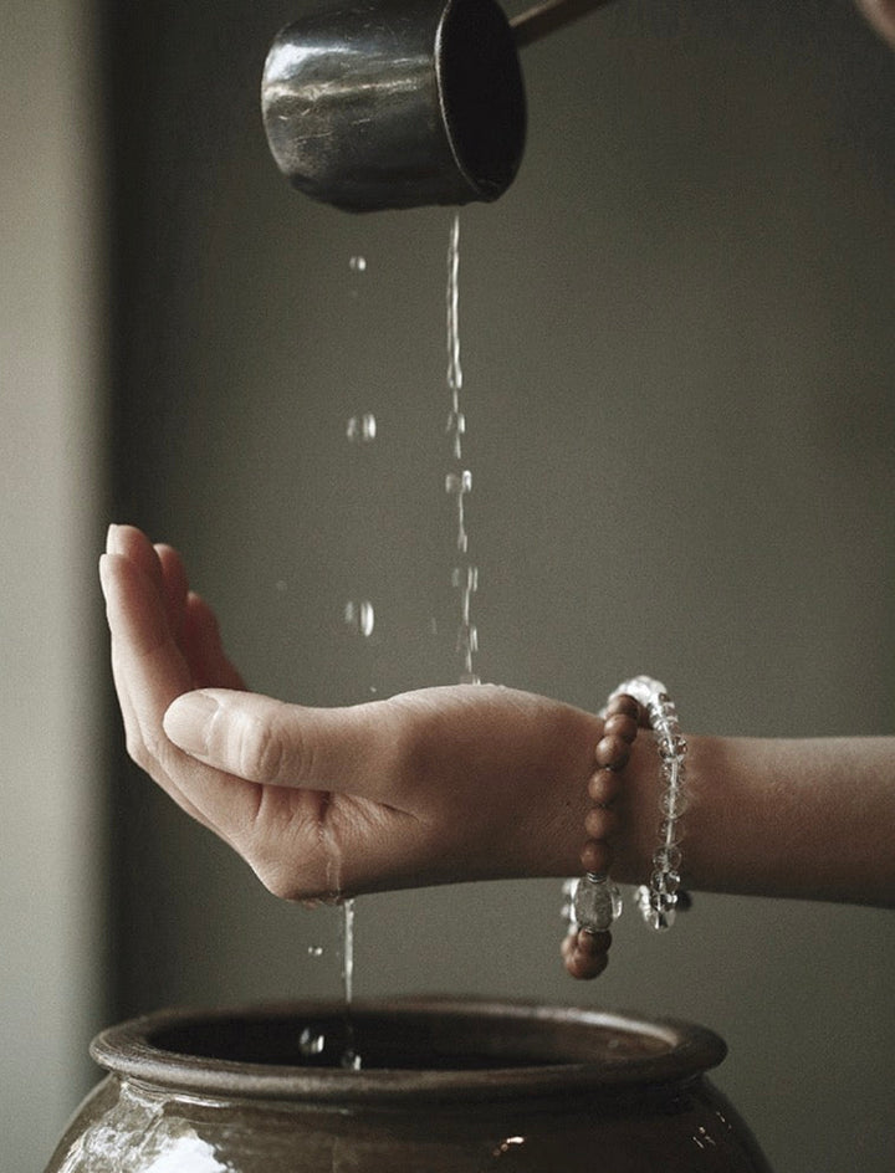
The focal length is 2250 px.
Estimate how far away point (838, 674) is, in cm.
97.0
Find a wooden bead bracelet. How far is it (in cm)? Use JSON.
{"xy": [604, 823], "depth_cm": 59.8}
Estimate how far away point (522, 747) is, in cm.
59.5
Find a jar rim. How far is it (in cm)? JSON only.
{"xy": [404, 1053], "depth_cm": 64.7}
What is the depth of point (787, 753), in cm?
62.3
